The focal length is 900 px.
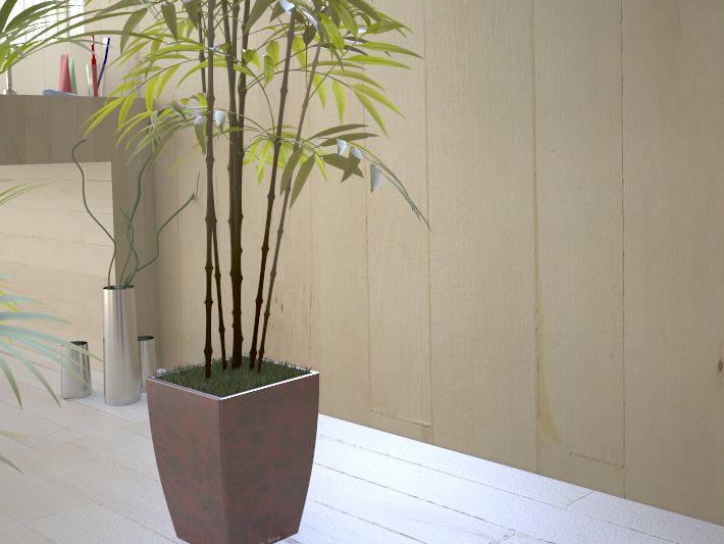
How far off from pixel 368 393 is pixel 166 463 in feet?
2.16

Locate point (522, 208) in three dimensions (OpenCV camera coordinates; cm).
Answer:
(31, -12, 170)

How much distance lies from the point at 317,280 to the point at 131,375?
545 mm

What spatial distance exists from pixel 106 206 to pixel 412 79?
1.06 metres

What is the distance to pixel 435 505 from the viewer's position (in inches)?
63.9

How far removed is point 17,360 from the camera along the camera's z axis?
279 cm

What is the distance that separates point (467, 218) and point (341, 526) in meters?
0.63

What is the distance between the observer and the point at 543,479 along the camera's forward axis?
1.73 meters

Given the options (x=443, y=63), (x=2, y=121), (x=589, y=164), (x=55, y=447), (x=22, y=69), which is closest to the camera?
(x=589, y=164)

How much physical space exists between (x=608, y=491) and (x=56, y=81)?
215 centimetres

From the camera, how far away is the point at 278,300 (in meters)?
2.24

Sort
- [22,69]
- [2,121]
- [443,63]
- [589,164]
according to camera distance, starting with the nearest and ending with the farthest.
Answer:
[589,164] → [443,63] → [2,121] → [22,69]

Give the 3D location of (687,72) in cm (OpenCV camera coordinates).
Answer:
(53, -32, 144)

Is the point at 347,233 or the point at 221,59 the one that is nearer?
the point at 221,59

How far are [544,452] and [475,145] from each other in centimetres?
60

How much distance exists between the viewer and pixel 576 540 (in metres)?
1.47

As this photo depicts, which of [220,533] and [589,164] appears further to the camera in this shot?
[589,164]

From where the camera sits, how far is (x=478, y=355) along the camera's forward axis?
5.98 feet

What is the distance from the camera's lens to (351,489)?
1709mm

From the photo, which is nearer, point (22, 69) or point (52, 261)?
point (52, 261)

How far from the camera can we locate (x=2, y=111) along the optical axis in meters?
2.24

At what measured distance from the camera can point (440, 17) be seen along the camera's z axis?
5.86ft

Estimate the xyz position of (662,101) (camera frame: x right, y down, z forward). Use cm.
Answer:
(50, -28, 148)
